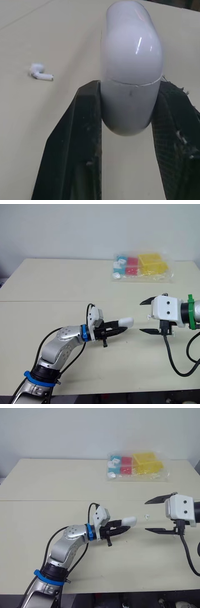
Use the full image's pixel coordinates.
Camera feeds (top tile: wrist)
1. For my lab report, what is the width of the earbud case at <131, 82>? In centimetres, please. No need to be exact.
2 cm.
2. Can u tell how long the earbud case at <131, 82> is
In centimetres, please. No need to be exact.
5 cm.
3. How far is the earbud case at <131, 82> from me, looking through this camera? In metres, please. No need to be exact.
0.07 m.
